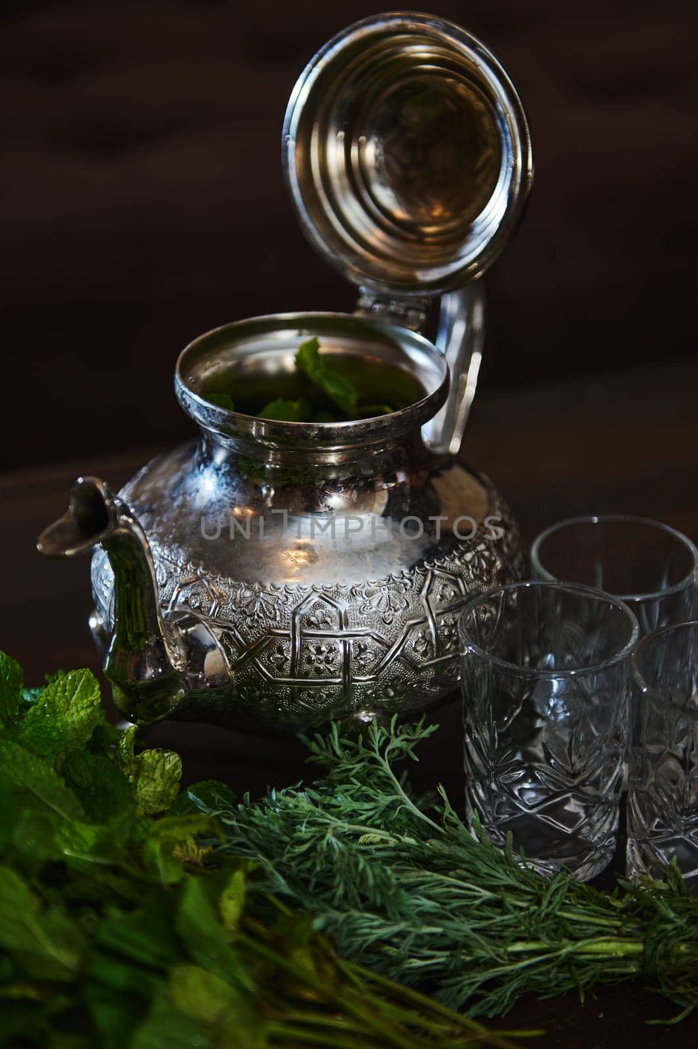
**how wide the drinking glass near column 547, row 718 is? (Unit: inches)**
2 inches

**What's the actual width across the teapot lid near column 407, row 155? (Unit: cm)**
9 centimeters

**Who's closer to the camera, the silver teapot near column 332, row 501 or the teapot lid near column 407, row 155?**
The silver teapot

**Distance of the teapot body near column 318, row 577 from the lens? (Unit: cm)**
57 centimeters

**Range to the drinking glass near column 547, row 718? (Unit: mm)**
558 millimeters

